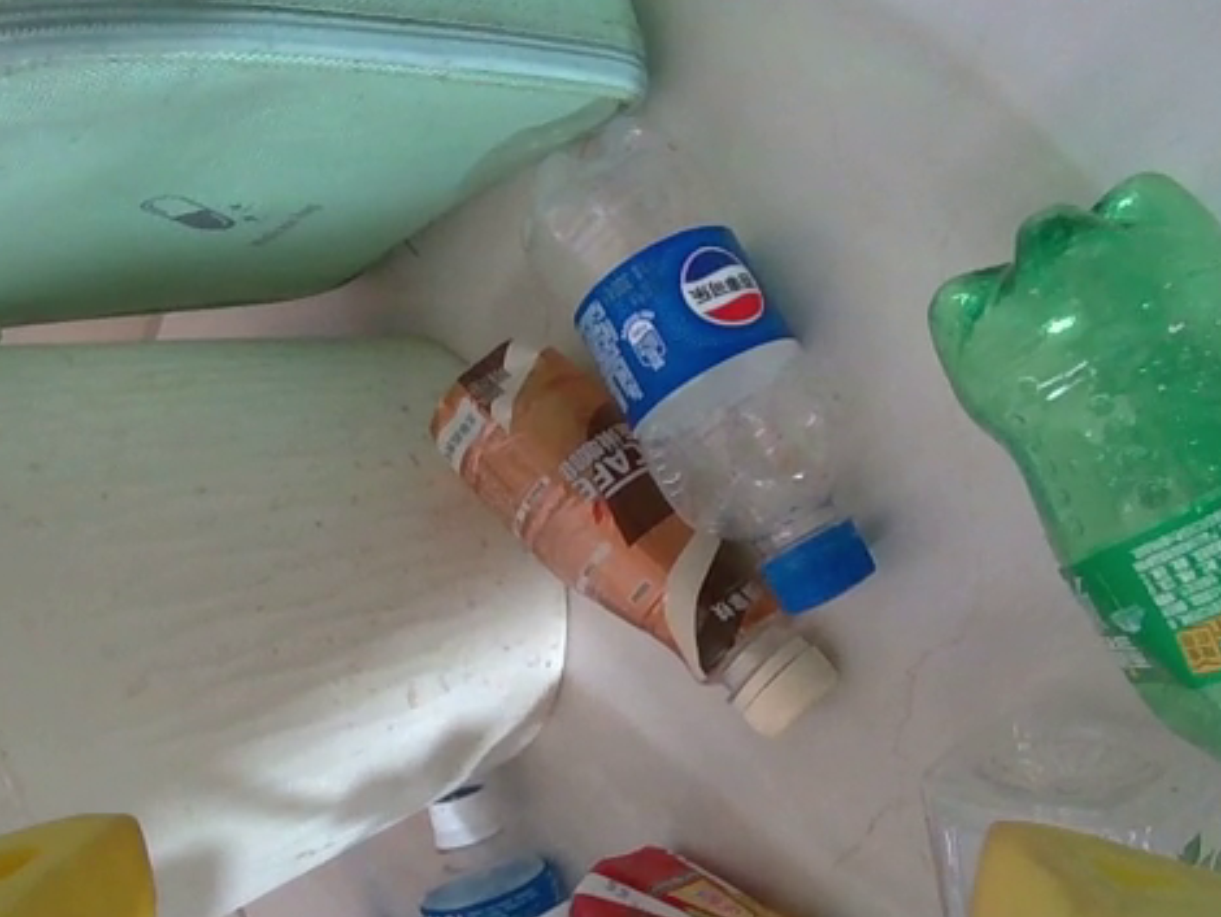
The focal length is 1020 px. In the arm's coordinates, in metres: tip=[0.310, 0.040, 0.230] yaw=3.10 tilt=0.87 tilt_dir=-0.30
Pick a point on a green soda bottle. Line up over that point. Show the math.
Green soda bottle: at (1209, 494)
Spot straight below the gripper: (1183, 536)
Error right in the picture ~ 0.002 m
Error up in the picture ~ 0.008 m
Picture right, in the arm's axes = (cos(yaw), sin(yaw)) = (cos(3.10), sin(3.10)) = (-0.999, 0.042)
Picture up, in the arm's axes = (-sin(yaw), cos(yaw)) = (-0.042, -0.999)
Move = error right * picture right + error up * picture up = 0.002 * (-0.999, 0.042) + 0.008 * (-0.042, -0.999) = (-0.002, -0.008) m
Goal = tip + move = (0.310, 0.040) + (-0.002, -0.008) = (0.308, 0.032) m
Length of the move = sqrt((-0.002)**2 + (-0.008)**2) = 0.008 m
Lined up already (within 0.02 m)? 0.008 < 0.02, so yes
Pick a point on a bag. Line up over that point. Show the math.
Bag: at (37, 100)
Spot straight below the gripper: (1183, 536)
Error right in the picture ~ -0.204 m
Error up in the picture ~ 0.085 m
Picture right, in the arm's axes = (cos(yaw), sin(yaw)) = (cos(3.10), sin(3.10)) = (-0.999, 0.042)
Picture up, in the arm's axes = (-sin(yaw), cos(yaw)) = (-0.042, -0.999)
Move = error right * picture right + error up * picture up = -0.204 * (-0.999, 0.042) + 0.085 * (-0.042, -0.999) = (0.200, -0.093) m
Goal = tip + move = (0.310, 0.040) + (0.200, -0.093) = (0.510, -0.053) m
Length of the move = sqrt(0.200**2 + (-0.093)**2) = 0.221 m
Lined up already (within 0.02 m)? 0.221 >= 0.02, so no
